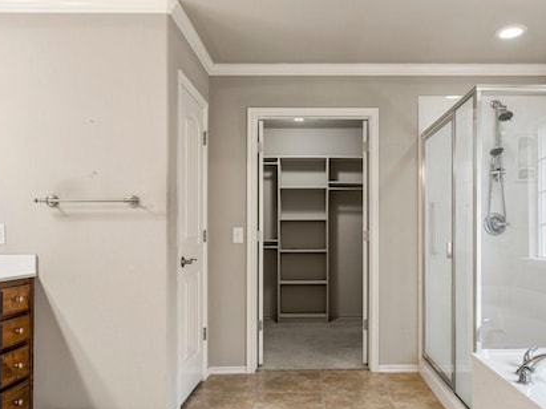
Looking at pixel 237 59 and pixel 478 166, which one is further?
pixel 237 59

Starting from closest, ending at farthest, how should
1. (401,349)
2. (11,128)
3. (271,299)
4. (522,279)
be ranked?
(522,279)
(11,128)
(401,349)
(271,299)

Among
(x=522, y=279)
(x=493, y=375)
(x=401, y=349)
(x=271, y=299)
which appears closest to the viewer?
(x=493, y=375)

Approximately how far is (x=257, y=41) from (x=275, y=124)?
2.27 meters

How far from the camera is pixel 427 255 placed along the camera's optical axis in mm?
3111

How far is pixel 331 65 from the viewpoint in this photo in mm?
3355

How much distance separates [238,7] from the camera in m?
2.59

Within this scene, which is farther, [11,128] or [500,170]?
[11,128]

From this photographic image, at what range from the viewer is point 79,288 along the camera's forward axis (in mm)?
2530

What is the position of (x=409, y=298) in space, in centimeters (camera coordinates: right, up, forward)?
(109, -74, 325)

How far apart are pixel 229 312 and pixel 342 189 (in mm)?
2496

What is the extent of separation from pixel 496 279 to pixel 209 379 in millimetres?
2192

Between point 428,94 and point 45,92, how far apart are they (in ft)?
8.55

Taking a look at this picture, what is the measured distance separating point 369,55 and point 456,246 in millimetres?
1555

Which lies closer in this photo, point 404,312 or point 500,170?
point 500,170

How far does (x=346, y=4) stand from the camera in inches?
97.6

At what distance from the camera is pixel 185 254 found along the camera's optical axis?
2888mm

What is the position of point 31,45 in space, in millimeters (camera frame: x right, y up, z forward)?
(-1344, 888, 2652)

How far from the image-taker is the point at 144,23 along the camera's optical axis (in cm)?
259

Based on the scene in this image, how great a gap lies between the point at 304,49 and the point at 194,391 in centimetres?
253

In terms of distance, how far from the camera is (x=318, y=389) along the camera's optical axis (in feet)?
9.53

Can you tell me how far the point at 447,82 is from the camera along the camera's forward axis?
3293mm

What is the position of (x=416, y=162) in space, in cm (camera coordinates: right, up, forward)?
(115, 33, 330)
